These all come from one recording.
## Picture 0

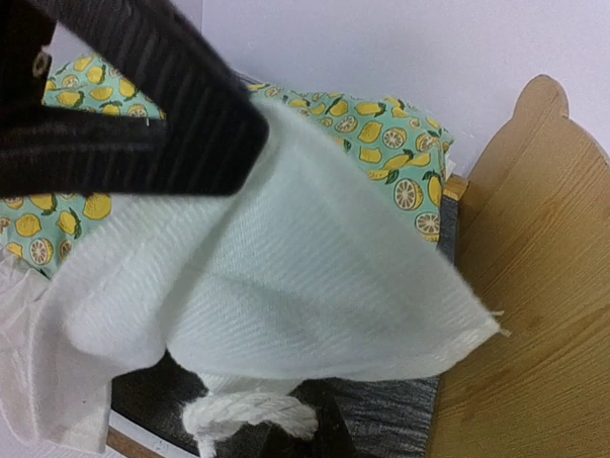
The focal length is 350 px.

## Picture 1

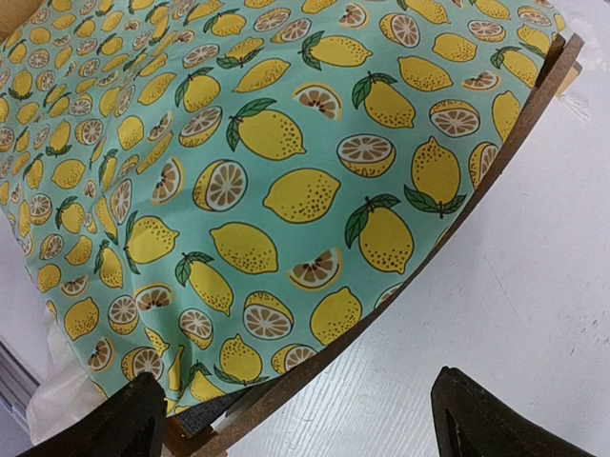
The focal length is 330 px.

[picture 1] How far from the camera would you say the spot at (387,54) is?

Roughly 12.5cm.

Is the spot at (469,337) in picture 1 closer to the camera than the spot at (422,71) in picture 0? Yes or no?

Yes.

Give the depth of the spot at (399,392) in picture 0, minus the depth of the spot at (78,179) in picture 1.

4.3cm.

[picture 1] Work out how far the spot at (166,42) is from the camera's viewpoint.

Roughly 17.6cm.

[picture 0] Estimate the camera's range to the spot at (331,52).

Roughly 54.2cm.

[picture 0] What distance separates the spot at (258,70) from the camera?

Roughly 66.3cm.

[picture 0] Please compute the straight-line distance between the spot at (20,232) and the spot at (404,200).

Roughly 28.5cm.

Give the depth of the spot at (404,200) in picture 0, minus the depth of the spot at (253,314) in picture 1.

9.7cm.

